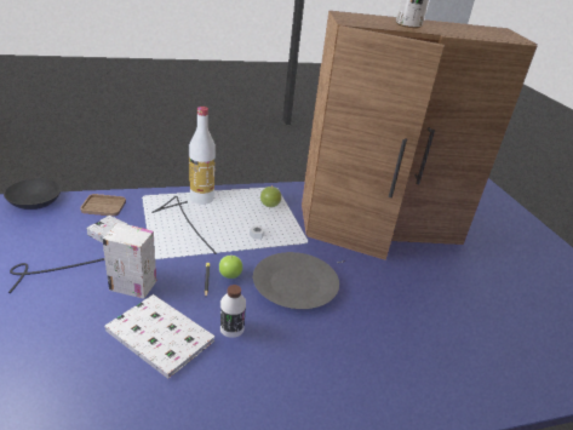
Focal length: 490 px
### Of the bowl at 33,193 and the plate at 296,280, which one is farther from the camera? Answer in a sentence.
Comparing the plate at 296,280 with the bowl at 33,193, the object at greater depth is the bowl.

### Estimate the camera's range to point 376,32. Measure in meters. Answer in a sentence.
Relative to the camera, point 376,32 sits at a depth of 1.13 meters.

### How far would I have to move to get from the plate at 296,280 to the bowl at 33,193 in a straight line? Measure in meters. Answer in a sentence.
The segment joining the plate at 296,280 and the bowl at 33,193 has a length of 0.85 meters.

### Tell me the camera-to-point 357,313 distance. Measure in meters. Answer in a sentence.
In this image, the depth of point 357,313 is roughly 1.21 meters.

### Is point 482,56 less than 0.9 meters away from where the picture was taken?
No

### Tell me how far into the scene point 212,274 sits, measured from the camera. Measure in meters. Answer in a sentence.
Point 212,274 appears at a camera distance of 1.28 meters.

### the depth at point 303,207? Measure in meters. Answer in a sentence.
The range from the camera to point 303,207 is 1.57 meters.

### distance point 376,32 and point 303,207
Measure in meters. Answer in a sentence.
The distance separating point 376,32 and point 303,207 is roughly 0.60 meters.

